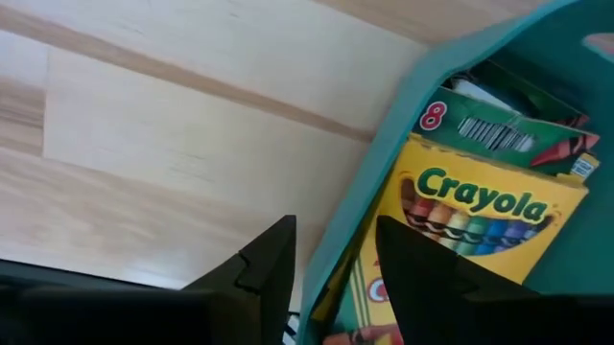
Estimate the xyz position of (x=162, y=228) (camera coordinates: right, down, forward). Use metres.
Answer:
(-0.065, 0.025, 0.140)

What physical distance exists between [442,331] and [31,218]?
16.1cm

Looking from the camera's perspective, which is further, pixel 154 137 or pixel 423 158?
pixel 154 137

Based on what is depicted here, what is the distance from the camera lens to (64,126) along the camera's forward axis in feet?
0.390

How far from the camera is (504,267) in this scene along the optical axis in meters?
0.118

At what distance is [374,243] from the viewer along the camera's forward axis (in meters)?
0.109

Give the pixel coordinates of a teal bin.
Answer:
(384,162)

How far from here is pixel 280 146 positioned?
13.1 cm

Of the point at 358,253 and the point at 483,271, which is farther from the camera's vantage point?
the point at 358,253

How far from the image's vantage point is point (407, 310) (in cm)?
8.0

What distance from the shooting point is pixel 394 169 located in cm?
10.0

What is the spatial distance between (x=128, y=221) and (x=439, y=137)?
13.2cm

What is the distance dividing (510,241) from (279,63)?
108mm

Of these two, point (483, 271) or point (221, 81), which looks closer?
point (483, 271)

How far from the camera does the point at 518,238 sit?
0.371 feet

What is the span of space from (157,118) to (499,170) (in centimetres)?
12.5

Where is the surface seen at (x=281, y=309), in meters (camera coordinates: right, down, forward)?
(-0.007, 0.035, 0.080)

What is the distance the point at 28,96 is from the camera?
113 mm
